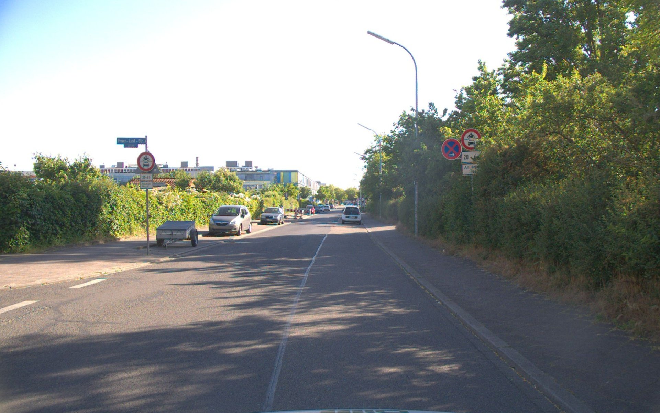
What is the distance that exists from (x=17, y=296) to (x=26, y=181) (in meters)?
8.53

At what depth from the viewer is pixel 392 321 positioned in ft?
24.0

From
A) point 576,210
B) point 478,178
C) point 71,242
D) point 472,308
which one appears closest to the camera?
point 472,308

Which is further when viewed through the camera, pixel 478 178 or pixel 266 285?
pixel 478 178

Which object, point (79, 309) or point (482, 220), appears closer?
point (79, 309)

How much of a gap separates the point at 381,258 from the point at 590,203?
7.79 meters

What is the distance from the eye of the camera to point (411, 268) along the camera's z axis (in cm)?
1320

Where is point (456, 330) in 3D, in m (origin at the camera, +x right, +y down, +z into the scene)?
(1.51, 1.51, 6.93)

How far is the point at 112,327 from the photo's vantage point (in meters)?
6.99

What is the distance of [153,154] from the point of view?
57.2 ft

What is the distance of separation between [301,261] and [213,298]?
19.5ft

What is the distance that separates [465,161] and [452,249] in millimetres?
2630

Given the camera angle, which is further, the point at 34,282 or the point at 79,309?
the point at 34,282

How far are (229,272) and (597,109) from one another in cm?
815

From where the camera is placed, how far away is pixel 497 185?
13.8 m

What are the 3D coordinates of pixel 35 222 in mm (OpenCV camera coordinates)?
(-9381, 574, 17393)

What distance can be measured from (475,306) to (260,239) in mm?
16819

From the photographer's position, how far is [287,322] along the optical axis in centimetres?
722

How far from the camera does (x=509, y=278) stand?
10.7 metres

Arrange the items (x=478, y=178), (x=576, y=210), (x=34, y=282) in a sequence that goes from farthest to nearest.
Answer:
(x=478, y=178), (x=34, y=282), (x=576, y=210)

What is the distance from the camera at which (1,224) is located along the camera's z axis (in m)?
16.5

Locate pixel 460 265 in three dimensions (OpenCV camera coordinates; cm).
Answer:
(295, 140, 1307)

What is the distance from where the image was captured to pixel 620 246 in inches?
281
